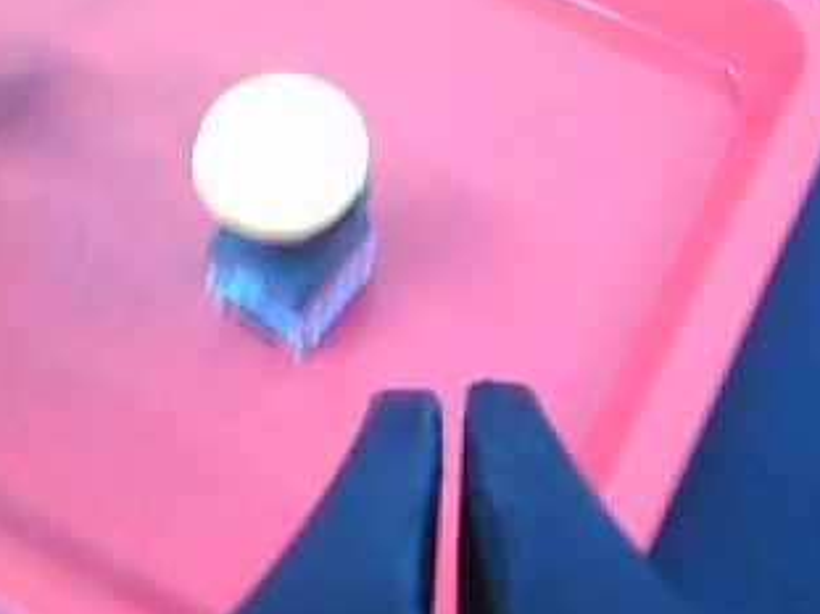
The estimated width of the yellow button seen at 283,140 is 0.038m.
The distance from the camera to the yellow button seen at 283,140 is 0.293m.
